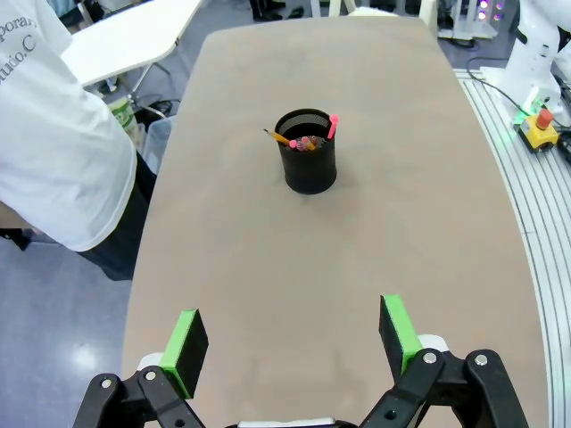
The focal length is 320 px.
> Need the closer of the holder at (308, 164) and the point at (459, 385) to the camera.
The point at (459, 385)
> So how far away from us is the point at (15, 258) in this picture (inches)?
Approx. 68.8 inches
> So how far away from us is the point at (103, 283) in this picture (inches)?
Approx. 61.1 inches
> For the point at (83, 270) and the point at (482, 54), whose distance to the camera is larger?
The point at (482, 54)
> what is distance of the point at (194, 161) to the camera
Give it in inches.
Approx. 22.1 inches
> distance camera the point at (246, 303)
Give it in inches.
Approx. 16.7 inches
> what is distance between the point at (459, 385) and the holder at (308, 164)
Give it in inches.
Approx. 14.4 inches
